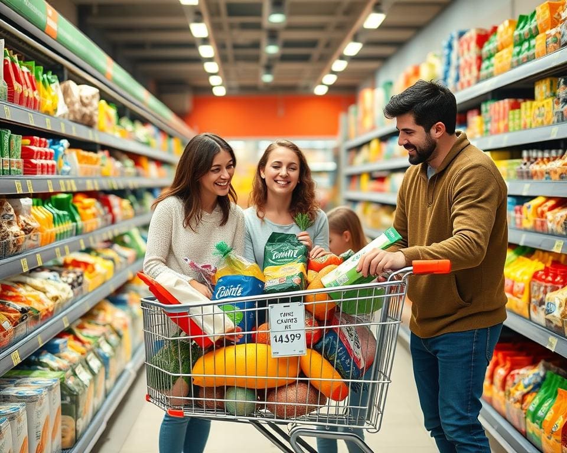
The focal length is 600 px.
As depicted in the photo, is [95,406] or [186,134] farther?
[186,134]

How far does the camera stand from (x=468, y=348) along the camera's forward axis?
81.2 inches

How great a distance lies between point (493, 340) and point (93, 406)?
2.25 m

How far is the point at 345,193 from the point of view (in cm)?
966

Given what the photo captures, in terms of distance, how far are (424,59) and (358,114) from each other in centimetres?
120

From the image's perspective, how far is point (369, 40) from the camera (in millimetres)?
9562

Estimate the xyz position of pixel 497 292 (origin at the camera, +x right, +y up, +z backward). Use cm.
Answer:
(74, -23, -208)

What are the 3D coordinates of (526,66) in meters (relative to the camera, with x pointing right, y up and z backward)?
(1.24, 0.81, -3.05)

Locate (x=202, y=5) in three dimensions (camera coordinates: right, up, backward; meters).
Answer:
(-0.84, 2.30, -6.21)

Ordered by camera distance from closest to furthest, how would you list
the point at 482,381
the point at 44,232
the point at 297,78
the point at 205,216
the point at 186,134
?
the point at 482,381 → the point at 205,216 → the point at 44,232 → the point at 186,134 → the point at 297,78

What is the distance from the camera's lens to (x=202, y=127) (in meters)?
13.8

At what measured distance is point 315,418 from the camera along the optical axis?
6.02ft

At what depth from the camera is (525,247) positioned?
3.56m

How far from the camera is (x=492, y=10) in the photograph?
5.59m

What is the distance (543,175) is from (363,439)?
1.70 metres

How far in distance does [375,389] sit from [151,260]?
3.48 feet

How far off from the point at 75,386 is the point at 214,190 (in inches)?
52.6

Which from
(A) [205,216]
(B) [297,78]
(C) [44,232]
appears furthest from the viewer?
(B) [297,78]

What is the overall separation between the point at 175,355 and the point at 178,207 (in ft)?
2.58

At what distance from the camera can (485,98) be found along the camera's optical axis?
3.96m

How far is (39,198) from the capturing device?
3.42 metres

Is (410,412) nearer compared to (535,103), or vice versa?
(535,103)

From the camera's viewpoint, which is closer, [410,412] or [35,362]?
[35,362]
